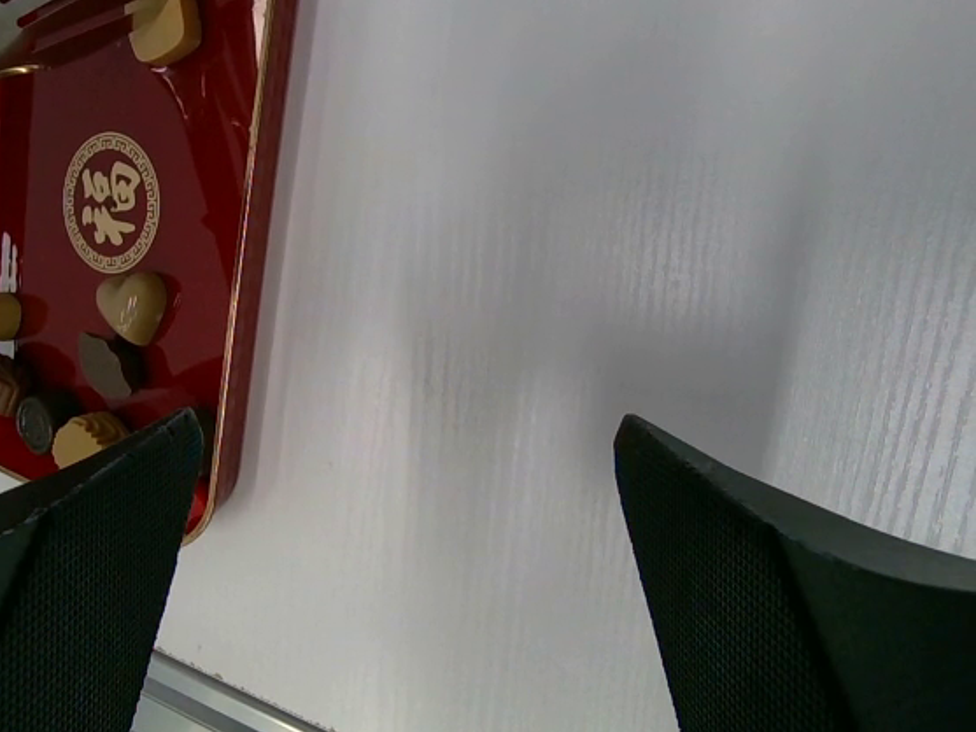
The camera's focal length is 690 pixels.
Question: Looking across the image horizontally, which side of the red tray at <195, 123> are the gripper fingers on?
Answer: right

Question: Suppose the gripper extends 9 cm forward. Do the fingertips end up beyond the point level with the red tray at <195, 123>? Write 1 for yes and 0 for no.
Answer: 0

